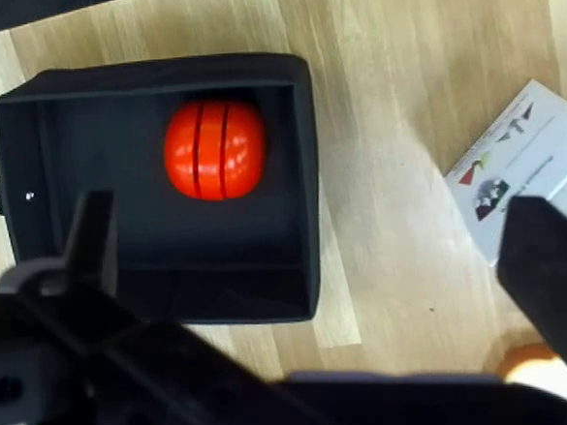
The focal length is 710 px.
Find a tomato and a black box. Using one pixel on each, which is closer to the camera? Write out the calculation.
Tomato: pixel (214, 151), depth ≈ 36.7 cm
Black box: pixel (155, 224), depth ≈ 44.1 cm
Compare the depths: 36.7 < 44.1
Closer to the camera: tomato
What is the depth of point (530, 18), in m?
0.38
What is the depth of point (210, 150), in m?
0.37
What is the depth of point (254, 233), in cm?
42.5
